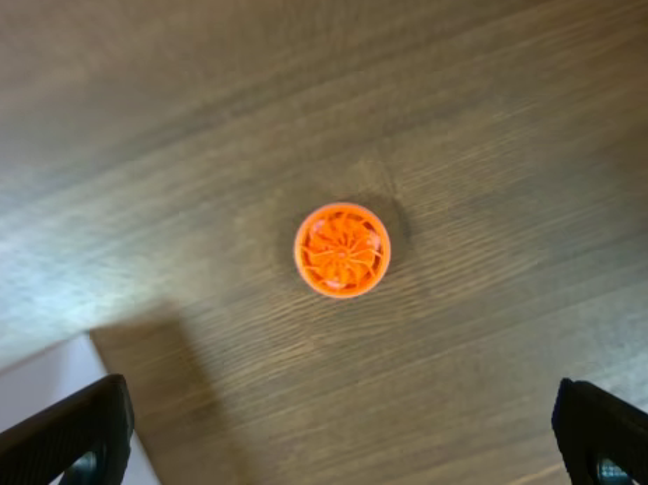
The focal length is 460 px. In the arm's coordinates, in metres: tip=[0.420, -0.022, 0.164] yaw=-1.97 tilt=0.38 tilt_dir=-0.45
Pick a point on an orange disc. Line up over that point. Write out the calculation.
Orange disc: at (340, 249)
Spot straight below the gripper: (349, 280)
Error right in the image ≈ -0.005 m
Error up in the image ≈ 0.017 m
Image right, in the arm's axes = (cos(yaw), sin(yaw)) = (cos(-1.97), sin(-1.97)) = (-0.389, -0.921)
Image up, in the arm's axes = (-sin(yaw), cos(yaw)) = (0.921, -0.389)
Move = error right × image right + error up × image up = -0.005 × (-0.389, -0.921) + 0.017 × (0.921, -0.389) = (0.018, -0.002) m
New position = tip + move = (0.420, -0.022) + (0.018, -0.002) = (0.438, -0.024) m
Distance to move = √(0.018² + (-0.002)²) = 0.018 m
Lined up before the move (within 0.02 m)? 0.018 < 0.02, so yes
